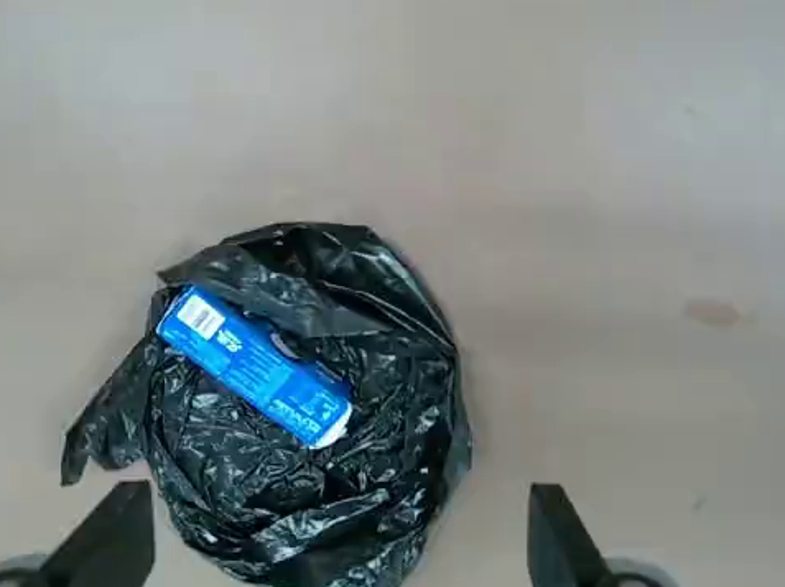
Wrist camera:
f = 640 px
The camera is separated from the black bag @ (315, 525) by 24.7 inches.
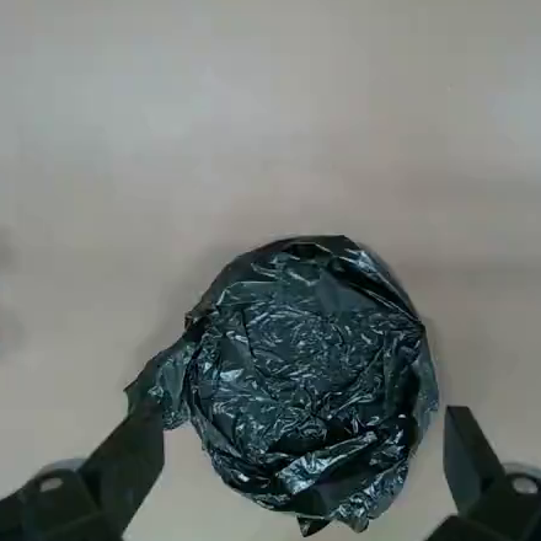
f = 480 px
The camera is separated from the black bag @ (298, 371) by 24.2 inches.
